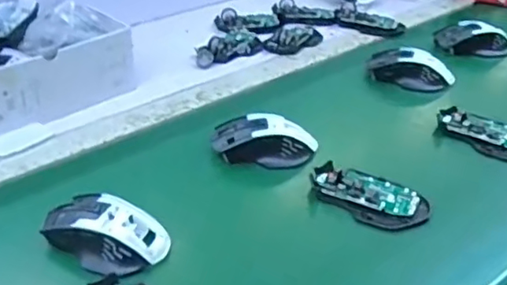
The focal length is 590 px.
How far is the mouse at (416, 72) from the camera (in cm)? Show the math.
Edges: (369, 59), (455, 81)
Physical span: about 12.2 cm
Apparent span = sqrt((455 - 369)^2 + (81 - 59)^2) = 89 px
Depth = focal length * physical span / apparent span = 590 * 12.2 / 89 = 80.9 cm
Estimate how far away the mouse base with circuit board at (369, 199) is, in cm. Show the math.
Edges: (309, 177), (429, 217)
Physical span: about 12.5 cm
Apparent span = sqrt((429 - 309)^2 + (217 - 177)^2) = 126 px
Depth = focal length * physical span / apparent span = 590 * 12.5 / 126 = 58.5 cm
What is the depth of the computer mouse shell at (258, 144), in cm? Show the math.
Edges: (213, 133), (318, 147)
Physical span: about 11.6 cm
Apparent span = sqrt((318 - 213)^2 + (147 - 133)^2) = 106 px
Depth = focal length * physical span / apparent span = 590 * 11.6 / 106 = 64.6 cm
